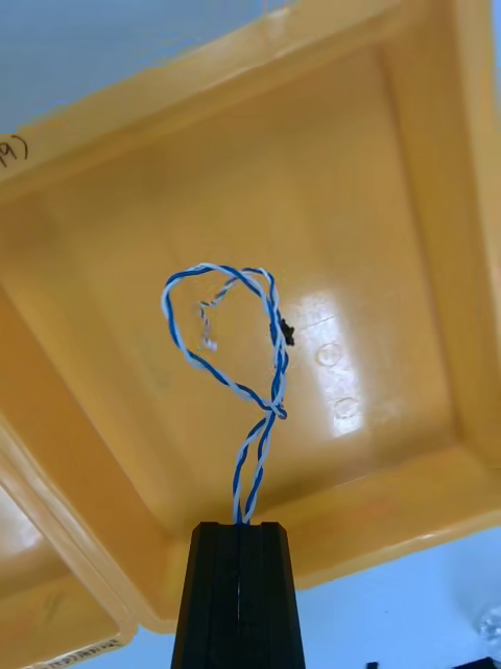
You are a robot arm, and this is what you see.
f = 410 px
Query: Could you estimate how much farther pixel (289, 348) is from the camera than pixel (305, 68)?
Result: ~7.1 centimetres.
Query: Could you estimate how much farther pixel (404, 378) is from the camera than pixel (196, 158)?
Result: ~7.3 centimetres.
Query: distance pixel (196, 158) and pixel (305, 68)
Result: ~7.8 centimetres.
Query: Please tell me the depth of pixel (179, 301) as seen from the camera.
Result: ~27.8 centimetres.
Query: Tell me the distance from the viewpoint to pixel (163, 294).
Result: ~27.3 centimetres.
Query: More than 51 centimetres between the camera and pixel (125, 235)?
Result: No.
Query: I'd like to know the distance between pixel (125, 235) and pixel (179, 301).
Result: ~5.4 centimetres.
